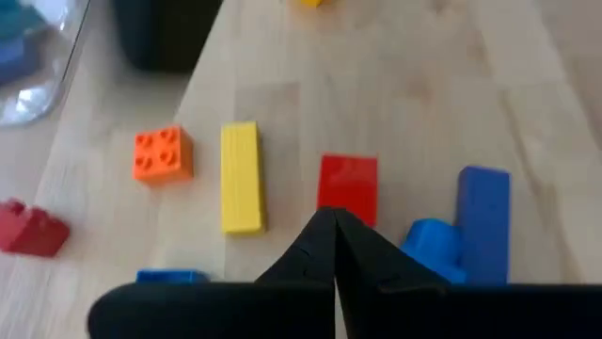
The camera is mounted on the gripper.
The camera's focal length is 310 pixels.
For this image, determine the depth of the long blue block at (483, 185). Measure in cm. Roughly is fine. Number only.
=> 17
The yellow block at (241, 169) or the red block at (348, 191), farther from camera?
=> yellow block
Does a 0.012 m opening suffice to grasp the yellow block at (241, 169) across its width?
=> nope
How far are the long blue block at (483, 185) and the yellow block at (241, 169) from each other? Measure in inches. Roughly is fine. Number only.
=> 6
